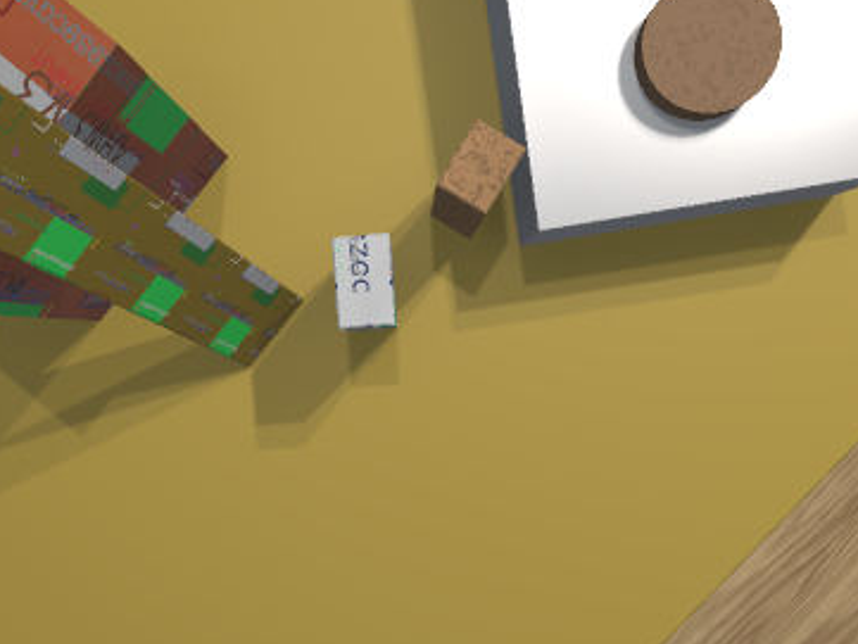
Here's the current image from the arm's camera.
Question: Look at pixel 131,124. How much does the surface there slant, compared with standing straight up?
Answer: 0°

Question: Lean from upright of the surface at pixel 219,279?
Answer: 25°

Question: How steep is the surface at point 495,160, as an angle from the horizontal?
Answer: 0°

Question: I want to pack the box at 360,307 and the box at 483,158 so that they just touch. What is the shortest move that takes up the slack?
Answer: 24 millimeters

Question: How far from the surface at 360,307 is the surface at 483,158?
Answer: 69 millimeters

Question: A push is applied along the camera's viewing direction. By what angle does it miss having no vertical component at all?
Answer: 88°

